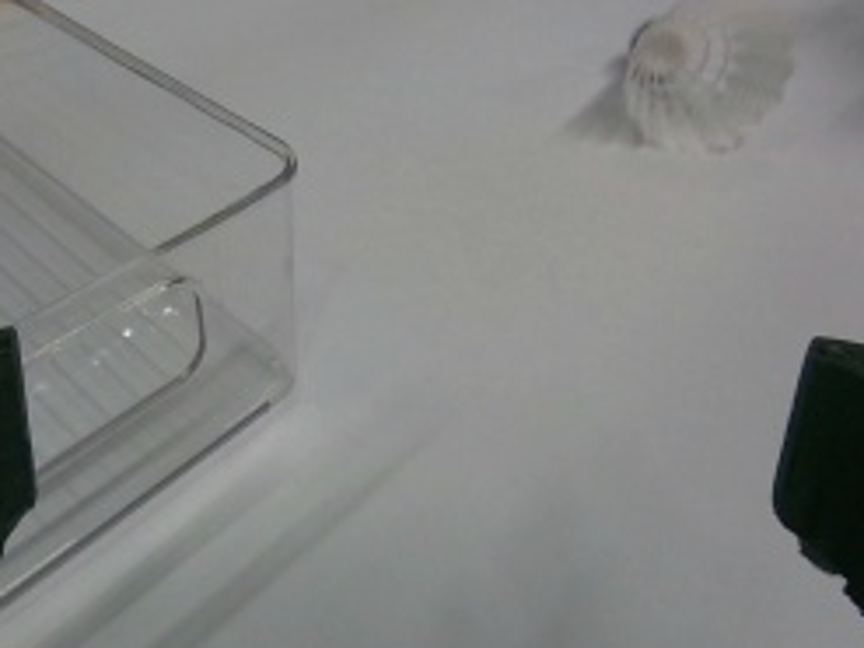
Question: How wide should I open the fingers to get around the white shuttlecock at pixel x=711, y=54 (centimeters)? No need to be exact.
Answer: Around 7 centimeters, I'd say.

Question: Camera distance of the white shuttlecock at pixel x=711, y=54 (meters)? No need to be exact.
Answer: Close to 0.32 meters.

